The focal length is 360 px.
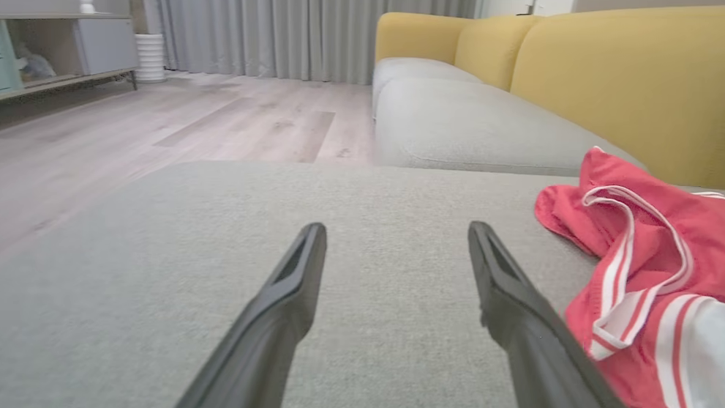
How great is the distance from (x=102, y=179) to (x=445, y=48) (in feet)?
7.75

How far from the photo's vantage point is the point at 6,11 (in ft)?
6.73

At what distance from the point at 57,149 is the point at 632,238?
2.02 metres

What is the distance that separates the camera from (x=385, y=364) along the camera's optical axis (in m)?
0.21

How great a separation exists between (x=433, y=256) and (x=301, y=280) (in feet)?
0.74

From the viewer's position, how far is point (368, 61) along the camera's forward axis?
11.965ft

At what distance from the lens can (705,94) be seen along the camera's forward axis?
0.62 meters

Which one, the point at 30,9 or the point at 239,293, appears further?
the point at 30,9

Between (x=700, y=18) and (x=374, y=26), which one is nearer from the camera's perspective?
(x=700, y=18)

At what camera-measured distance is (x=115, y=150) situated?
5.292ft

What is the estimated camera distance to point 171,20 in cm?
352.5

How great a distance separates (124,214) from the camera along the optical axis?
1.186ft

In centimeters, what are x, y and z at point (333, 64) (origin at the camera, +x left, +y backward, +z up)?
(28.2, -366.3, 141.6)

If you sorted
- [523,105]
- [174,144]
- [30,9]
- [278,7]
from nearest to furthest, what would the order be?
[523,105] → [174,144] → [30,9] → [278,7]

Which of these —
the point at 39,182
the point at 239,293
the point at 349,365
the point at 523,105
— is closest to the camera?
the point at 349,365

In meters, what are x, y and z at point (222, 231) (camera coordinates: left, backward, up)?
(0.124, -0.331, -0.024)

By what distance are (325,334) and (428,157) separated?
509 millimetres

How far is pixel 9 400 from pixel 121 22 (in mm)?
2979

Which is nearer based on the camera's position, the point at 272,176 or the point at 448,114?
the point at 272,176

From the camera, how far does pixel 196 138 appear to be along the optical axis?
1.82 metres

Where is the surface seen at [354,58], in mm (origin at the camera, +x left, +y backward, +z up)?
(76, -3637, 1465)

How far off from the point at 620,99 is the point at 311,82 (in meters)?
3.13

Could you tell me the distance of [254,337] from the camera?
69mm
